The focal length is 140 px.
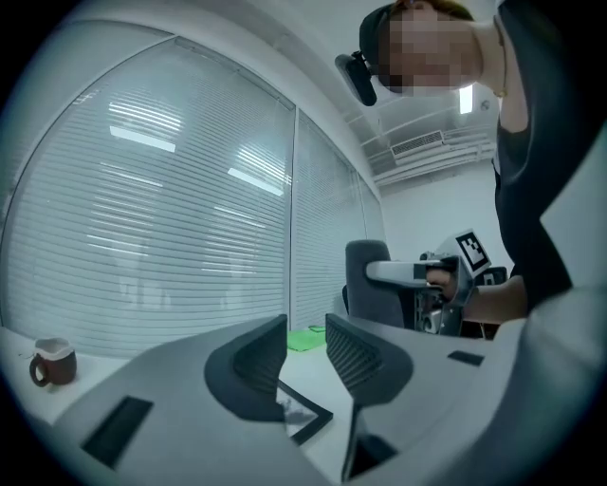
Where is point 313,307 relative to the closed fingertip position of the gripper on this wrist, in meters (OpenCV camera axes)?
(0.040, 0.287, 0.587)

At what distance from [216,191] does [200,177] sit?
73 millimetres

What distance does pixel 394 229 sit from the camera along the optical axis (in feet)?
7.201

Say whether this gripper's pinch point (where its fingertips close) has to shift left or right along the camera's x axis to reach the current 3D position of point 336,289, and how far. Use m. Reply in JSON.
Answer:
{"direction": "right", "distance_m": 0.196}

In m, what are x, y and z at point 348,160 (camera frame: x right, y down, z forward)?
(0.481, -0.873, 1.396)

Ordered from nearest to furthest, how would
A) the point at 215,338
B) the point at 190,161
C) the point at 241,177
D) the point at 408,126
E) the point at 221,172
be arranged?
the point at 215,338
the point at 190,161
the point at 221,172
the point at 241,177
the point at 408,126

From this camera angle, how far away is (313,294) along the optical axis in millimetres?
708

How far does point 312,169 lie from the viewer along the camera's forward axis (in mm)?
886

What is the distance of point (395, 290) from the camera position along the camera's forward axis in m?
0.149

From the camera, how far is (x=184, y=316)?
315 millimetres

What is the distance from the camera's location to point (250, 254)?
1.694 ft

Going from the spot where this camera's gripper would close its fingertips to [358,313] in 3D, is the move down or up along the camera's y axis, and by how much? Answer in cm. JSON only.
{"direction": "down", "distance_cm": 3.9}

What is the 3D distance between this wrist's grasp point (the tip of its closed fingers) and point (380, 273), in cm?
9.5

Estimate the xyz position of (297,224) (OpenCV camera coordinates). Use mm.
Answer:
(-34, -83, 701)

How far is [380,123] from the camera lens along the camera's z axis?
1.642 m

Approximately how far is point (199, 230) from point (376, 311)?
0.497m

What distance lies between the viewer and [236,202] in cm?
49.8

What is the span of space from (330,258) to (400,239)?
187.8 cm

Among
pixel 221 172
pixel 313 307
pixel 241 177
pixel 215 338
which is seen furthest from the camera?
pixel 313 307

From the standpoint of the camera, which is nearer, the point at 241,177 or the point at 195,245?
the point at 195,245

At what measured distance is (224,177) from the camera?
0.469 m

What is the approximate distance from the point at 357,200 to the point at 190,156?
1400mm

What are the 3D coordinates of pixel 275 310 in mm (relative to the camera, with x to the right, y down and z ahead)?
(-119, 291, 554)

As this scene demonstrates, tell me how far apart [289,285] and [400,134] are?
2924mm

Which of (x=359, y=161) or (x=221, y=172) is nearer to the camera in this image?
(x=221, y=172)

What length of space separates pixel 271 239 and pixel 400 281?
51.7cm
